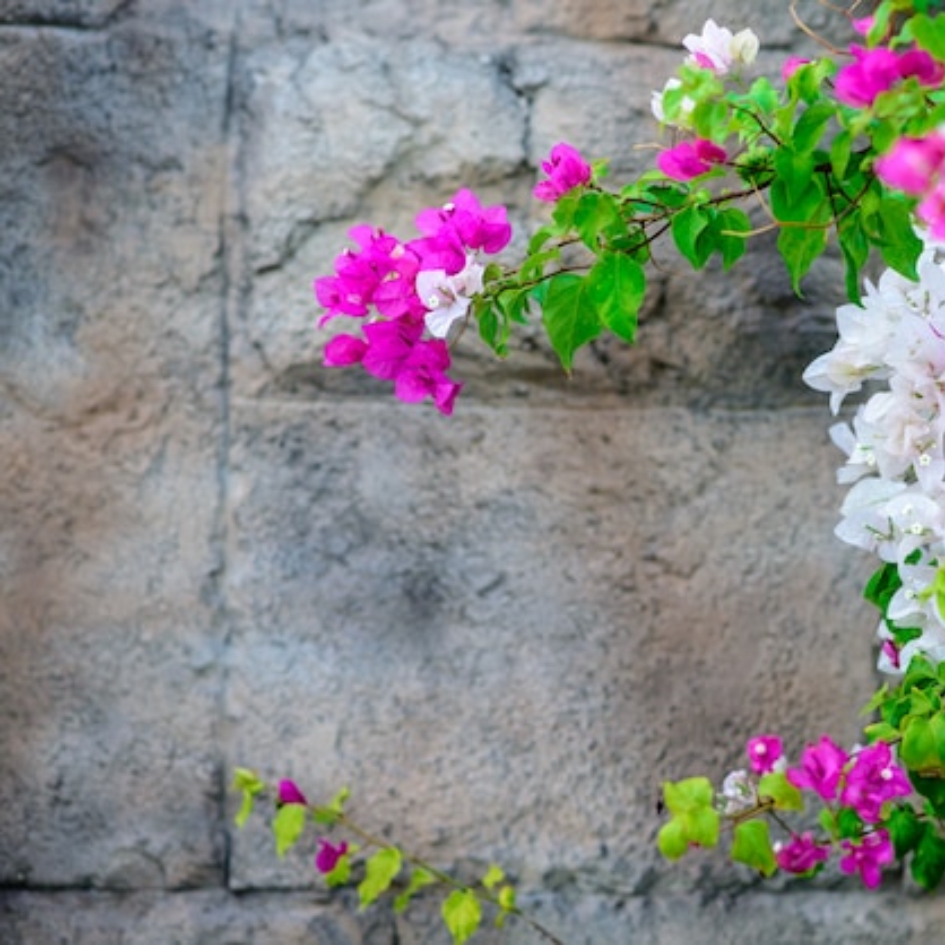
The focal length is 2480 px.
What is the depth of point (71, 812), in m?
1.823
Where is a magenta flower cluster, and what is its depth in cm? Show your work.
Pixel: (410, 295)
Edge pixels: (365, 369), (471, 193)
Size in pixels = √((471 - 365)² + (369 - 193)²) = 205 px
True size ≈ 12.5 cm
Depth = focal length × true size / size in pixels = 2480 × 12.5 / 205 = 151.2 cm
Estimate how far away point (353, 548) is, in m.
1.837
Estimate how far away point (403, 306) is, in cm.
150.0
